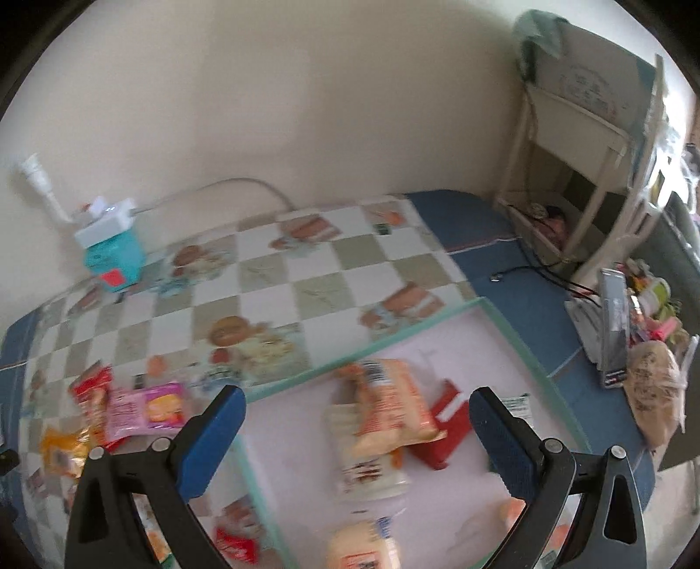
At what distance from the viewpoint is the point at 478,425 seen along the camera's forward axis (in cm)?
9.1

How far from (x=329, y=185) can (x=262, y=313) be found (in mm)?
244

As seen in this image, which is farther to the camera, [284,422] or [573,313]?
[573,313]

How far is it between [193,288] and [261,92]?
279mm

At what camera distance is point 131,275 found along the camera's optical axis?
12.02 inches

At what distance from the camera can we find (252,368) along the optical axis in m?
0.254

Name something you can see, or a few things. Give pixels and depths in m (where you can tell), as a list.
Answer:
- red packet (90, 390)
- red box (453, 429): 0.196 m
- pink packet (145, 409): 0.178 m
- yellow bag (61, 447)
- orange-and-white snack bag (394, 412): 0.177 m
- white shelf (582, 145)

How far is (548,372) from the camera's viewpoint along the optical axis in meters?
0.259

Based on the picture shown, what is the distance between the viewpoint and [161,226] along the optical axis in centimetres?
33.5

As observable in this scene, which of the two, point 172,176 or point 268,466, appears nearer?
point 268,466

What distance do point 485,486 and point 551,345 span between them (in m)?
0.203

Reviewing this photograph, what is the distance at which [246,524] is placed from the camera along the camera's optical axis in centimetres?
16.2

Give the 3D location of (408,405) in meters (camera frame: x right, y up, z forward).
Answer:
(0.038, -0.070, 0.182)

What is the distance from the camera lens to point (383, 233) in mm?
383

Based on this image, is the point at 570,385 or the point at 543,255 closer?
the point at 570,385

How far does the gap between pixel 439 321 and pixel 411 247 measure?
0.138m

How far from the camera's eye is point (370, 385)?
0.670ft

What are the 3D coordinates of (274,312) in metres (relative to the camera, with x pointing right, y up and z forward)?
(-0.090, -0.005, 0.295)
